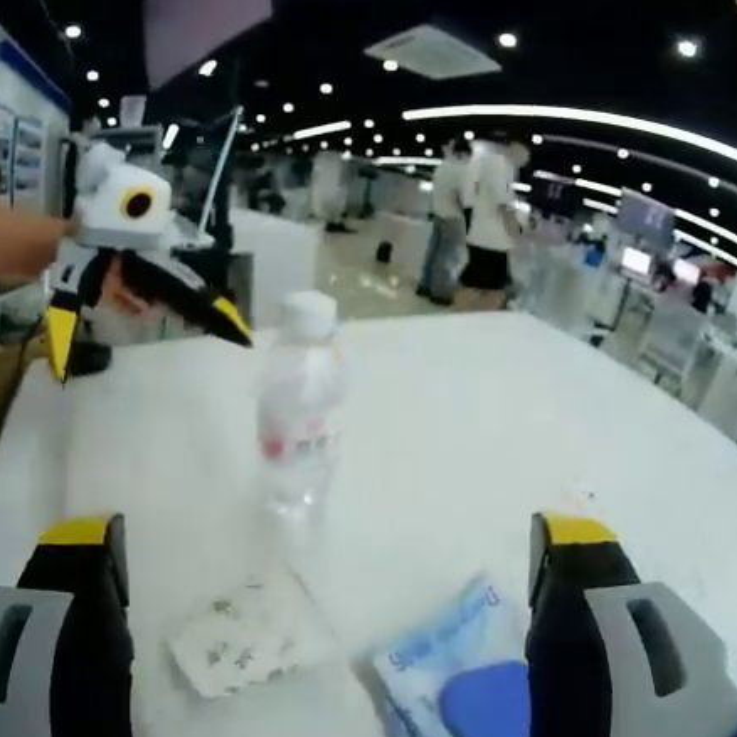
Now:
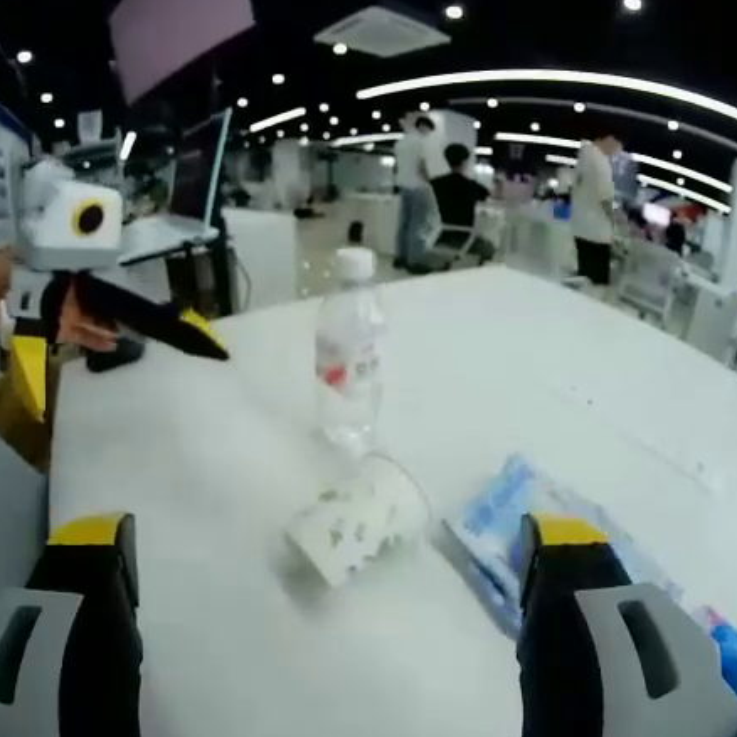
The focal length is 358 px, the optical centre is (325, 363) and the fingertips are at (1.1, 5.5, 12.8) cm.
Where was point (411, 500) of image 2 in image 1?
[311, 632]
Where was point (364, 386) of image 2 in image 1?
[308, 463]
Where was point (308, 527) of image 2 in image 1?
[188, 640]
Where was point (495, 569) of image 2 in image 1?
[413, 715]
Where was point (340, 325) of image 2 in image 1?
[283, 391]
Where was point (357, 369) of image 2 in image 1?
[299, 446]
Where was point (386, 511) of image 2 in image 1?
[280, 643]
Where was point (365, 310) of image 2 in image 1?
[317, 374]
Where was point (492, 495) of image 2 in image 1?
[436, 630]
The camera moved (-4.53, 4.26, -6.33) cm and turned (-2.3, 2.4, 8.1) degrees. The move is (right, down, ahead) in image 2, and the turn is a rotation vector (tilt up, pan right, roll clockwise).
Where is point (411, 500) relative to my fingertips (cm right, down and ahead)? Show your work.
In image 1: (311, 632)
Lens distortion: too large to triangulate
Depth ≈ 20.7 cm
Right of the camera ≈ 5.4 cm
Down from the camera ≈ 8.6 cm
From the fingertips = (right, down, depth) − fingertips = (5.4, 8.6, 20.7) − (1.1, 5.5, 12.8) = (4.3, 3.1, 7.9) cm
Between the fingers? no
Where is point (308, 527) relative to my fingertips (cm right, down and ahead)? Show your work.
In image 1: (188, 640)
Lens distortion: too large to triangulate
Depth ≈ 19.8 cm
Right of the camera ≈ -1.0 cm
Down from the camera ≈ 9.8 cm
From the fingertips = (right, down, depth) − fingertips = (-1.0, 9.8, 19.8) − (1.1, 5.5, 12.8) = (-2.1, 4.3, 7.0) cm
Between the fingers? no
